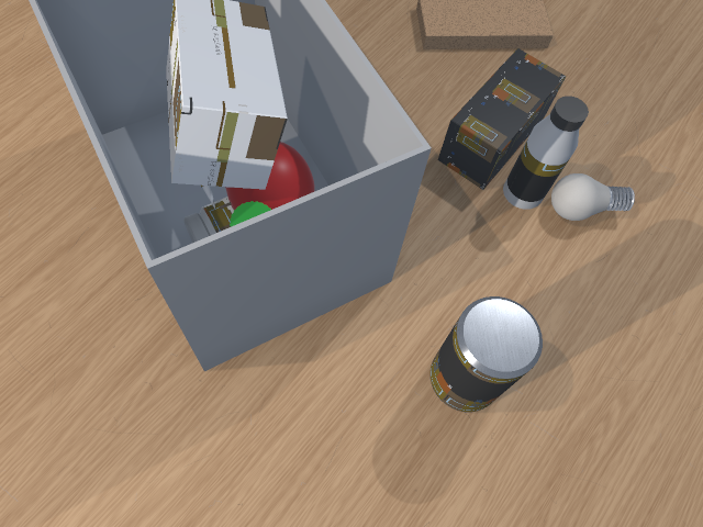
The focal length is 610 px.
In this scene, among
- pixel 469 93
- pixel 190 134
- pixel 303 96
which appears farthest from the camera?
pixel 469 93

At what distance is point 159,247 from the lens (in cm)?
60.5

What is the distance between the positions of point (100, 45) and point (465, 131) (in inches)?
14.19

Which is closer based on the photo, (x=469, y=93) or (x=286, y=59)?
(x=286, y=59)

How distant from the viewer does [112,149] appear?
2.140ft

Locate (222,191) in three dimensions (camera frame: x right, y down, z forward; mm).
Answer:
(-136, -76, 638)

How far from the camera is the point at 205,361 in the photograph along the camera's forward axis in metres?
0.536

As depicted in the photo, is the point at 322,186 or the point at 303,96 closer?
the point at 303,96

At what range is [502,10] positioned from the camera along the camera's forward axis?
2.483 ft

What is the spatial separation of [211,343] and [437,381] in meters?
0.200

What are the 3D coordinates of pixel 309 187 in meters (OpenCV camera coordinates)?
(-0.035, -0.063, 0.502)

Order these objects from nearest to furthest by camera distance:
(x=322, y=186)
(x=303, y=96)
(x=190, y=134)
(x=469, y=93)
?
(x=190, y=134) < (x=303, y=96) < (x=322, y=186) < (x=469, y=93)

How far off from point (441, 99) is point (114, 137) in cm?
37.3

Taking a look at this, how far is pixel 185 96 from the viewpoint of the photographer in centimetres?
39.1

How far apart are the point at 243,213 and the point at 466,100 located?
36.7 centimetres

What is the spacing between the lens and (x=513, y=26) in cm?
74.5

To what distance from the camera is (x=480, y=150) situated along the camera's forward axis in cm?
61.9

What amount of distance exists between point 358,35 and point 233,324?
1.424 ft

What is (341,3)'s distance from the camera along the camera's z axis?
0.776m

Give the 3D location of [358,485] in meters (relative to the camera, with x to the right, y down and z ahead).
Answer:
(0.006, 0.191, 0.521)

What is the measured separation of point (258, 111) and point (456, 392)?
0.921 feet

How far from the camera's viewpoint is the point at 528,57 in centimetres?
65.9

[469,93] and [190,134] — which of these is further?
[469,93]
